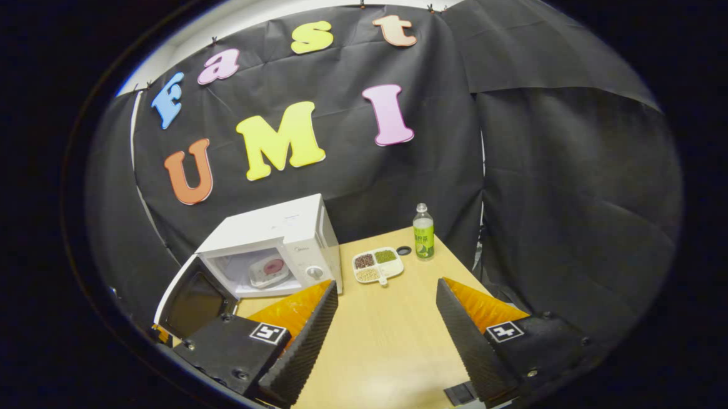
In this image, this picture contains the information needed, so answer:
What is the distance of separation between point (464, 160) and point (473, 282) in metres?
0.665

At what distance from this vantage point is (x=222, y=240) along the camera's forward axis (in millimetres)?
507

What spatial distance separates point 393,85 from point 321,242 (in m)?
0.746

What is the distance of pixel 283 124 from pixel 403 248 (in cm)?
74.7

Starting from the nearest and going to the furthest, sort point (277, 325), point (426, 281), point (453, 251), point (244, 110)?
point (277, 325)
point (426, 281)
point (244, 110)
point (453, 251)

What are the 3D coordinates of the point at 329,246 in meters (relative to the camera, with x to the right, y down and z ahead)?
(-0.104, 0.141, 0.567)

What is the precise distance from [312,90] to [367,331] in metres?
0.972

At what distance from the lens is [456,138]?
2.677ft

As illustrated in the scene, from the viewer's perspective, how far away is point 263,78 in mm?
618

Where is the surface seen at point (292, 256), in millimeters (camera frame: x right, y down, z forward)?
(-183, 148, 463)

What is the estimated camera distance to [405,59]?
0.640 meters

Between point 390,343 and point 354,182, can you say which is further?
point 354,182

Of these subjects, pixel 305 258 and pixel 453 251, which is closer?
pixel 305 258

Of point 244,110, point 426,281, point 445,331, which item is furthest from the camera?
point 244,110

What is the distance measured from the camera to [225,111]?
2.113 feet

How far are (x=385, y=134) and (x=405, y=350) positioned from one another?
841 mm

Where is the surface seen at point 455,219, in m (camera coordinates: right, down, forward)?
(0.488, 0.091, 0.985)

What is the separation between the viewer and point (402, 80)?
2.259 feet

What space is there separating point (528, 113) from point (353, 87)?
0.723m

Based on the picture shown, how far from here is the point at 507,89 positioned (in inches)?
20.35

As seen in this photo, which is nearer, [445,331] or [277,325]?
[277,325]

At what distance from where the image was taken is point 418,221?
22.41 inches

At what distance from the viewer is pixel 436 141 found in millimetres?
815
